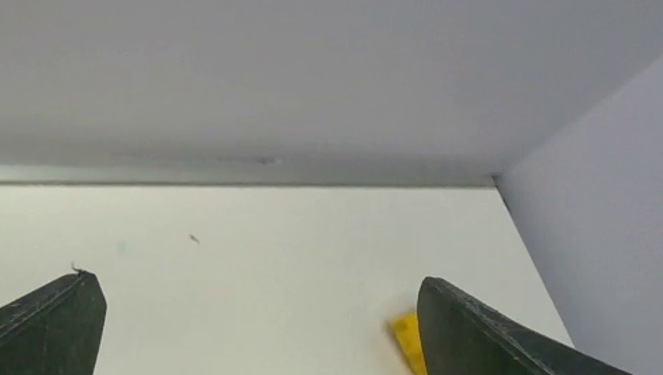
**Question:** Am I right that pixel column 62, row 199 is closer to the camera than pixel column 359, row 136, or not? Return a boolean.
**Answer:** true

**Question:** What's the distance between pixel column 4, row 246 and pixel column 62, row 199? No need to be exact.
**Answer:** 8 centimeters

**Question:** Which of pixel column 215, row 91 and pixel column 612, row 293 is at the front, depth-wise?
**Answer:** pixel column 215, row 91

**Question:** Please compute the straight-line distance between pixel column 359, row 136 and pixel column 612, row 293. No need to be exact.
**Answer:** 45 centimeters

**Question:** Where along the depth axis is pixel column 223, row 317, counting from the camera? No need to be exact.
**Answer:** 64 centimeters

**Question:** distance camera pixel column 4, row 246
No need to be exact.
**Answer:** 55 centimeters

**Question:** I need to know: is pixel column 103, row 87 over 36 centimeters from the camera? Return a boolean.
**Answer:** true

